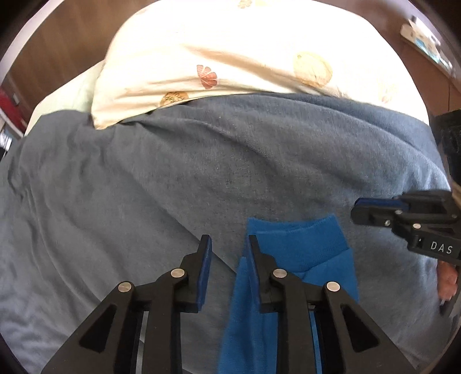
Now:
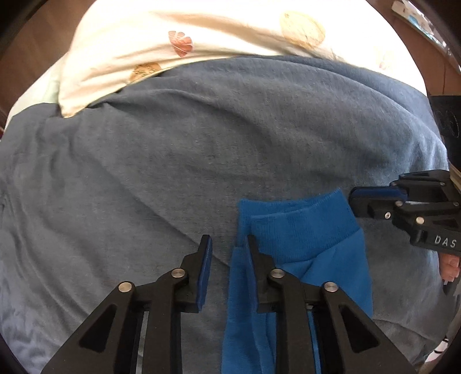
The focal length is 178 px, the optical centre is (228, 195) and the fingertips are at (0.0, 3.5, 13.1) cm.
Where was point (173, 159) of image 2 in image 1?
[197, 181]
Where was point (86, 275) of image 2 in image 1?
[107, 270]
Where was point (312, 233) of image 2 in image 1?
[308, 249]
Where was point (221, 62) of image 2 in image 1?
[241, 98]
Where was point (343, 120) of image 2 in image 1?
[340, 155]
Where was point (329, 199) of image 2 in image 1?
[324, 222]
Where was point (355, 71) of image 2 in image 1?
[358, 107]
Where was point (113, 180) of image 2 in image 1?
[142, 192]
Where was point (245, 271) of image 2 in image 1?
[248, 276]
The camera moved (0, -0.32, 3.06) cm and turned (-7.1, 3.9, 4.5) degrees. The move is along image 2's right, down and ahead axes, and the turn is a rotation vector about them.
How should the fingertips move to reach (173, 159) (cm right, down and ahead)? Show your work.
Match in image 1: (197, 181)
Lens distortion: small
Corrected for the turn = (197, 181) rotated by (7.1, -3.9, -4.5) degrees = (182, 161)
Disparity in x = 182 - 173 = 9 px, too small to triangulate
Depth ≈ 13.6 cm
Right of the camera ≈ -4.4 cm
Down from the camera ≈ -2.9 cm
From the fingertips = (right, down, depth) - fingertips = (-4.4, -2.9, 13.6) - (0.0, 3.5, 13.1) = (-4.4, -6.4, 0.5) cm
Is that point where the fingertips would close? no
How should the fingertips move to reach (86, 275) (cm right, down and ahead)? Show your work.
Match in image 1: (107, 270)
Lens distortion: too large to triangulate
Depth ≈ 11.8 cm
Right of the camera ≈ -13.7 cm
Down from the camera ≈ 7.7 cm
From the fingertips = (right, down, depth) - fingertips = (-13.7, 7.7, 11.8) - (0.0, 3.5, 13.1) = (-13.7, 4.2, -1.3) cm
Is that point where the fingertips would close? no
